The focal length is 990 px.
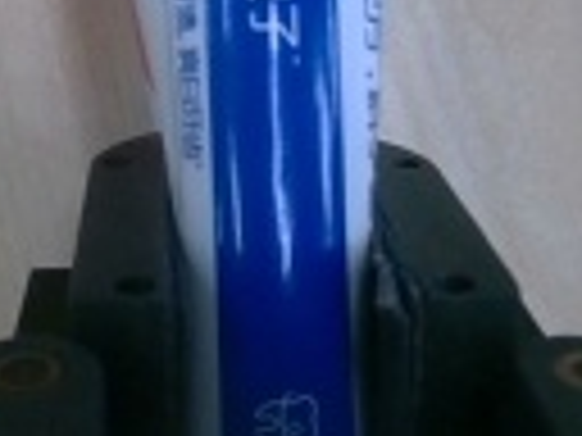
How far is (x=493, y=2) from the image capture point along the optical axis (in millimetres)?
128

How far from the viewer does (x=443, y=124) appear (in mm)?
128

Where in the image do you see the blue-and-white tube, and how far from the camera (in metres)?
(265, 74), 0.080 metres

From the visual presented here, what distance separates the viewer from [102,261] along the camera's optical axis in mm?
81

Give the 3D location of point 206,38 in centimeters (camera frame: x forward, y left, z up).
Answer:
(8.0, 0.7, 1.5)

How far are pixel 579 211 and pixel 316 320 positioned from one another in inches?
2.41

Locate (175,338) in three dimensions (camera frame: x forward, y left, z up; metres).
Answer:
(0.080, 0.010, -0.010)

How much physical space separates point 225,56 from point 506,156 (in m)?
0.060

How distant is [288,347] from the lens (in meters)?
0.083

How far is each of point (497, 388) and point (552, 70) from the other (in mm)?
63

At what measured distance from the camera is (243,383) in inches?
3.28

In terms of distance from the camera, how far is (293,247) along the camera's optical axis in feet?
0.271

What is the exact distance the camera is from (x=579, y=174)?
133 millimetres

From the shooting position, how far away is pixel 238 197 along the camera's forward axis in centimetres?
8.2
